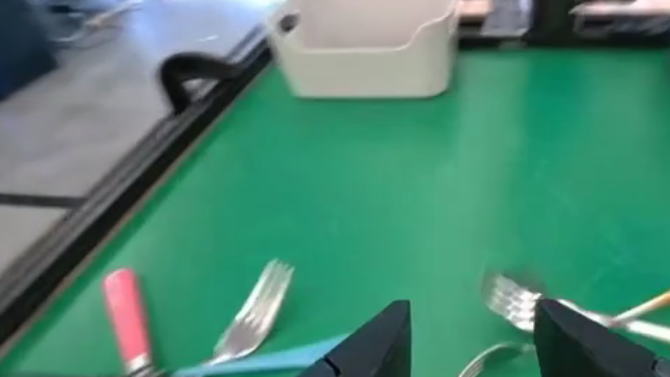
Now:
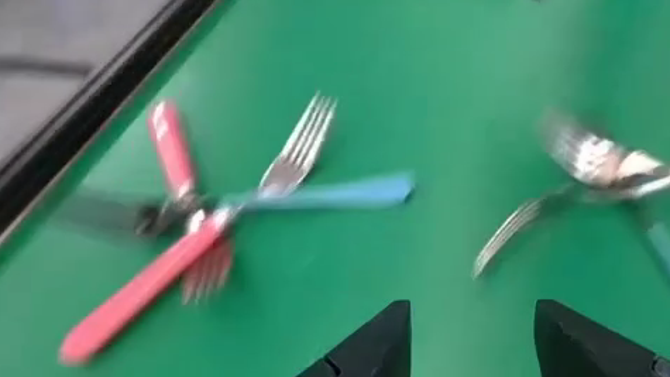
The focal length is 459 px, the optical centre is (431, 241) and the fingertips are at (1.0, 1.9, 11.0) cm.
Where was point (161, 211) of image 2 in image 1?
out of view
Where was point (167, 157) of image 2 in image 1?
[122, 327]
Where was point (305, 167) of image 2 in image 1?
[263, 329]
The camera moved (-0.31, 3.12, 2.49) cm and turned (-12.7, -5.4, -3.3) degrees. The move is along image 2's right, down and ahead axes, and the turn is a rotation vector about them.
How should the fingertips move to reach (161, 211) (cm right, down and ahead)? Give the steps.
Same point in image 1: out of view, so can't triangulate
Depth ≈ 26.9 cm
Right of the camera ≈ -16.0 cm
Down from the camera ≈ -1.8 cm
Offset = (right, down, depth) − fingertips = (-16.0, -1.8, 26.9) − (1.0, 1.9, 11.0) = (-17.0, -3.7, 15.9) cm
If I closed now, would that point be between the fingertips? no
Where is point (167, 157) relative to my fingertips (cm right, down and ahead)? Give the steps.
Same point in image 1: (122, 327)
Lens distortion: small
With the camera's turn undone = (122, 327) rotated by (12.7, 5.4, 3.3) degrees = (183, 207)
Parallax in y = 207 − 157 = 50 px
Pixels from centre = 207 − 241 = -34 px
Depth = (focal length × move down − pixels from centre × move ahead) / parallax = (459 × 3.12 − (-34) × 2.49) / 50 = (1432.08 − (-84.66)) / 50 = 1516.74 / 50 = 30.3 cm
Right of the camera ≈ -17.7 cm
Down from the camera ≈ -5.6 cm
Offset = (right, down, depth) − fingertips = (-17.7, -5.6, 30.3) − (1.0, 1.9, 11.0) = (-18.7, -7.5, 19.3) cm
If I closed now, would that point be between the fingertips? no
